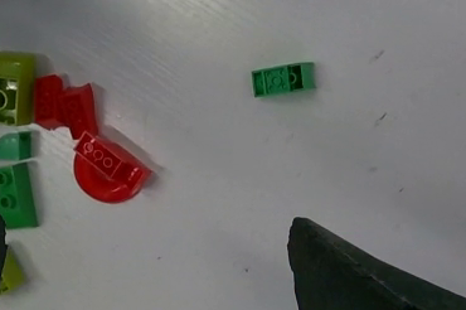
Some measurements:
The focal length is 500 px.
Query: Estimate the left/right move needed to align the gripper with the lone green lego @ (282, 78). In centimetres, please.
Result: 7.3 centimetres right
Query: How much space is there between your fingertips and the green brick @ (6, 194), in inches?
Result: ~8.2 inches
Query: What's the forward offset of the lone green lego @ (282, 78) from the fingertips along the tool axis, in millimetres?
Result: ~138 millimetres
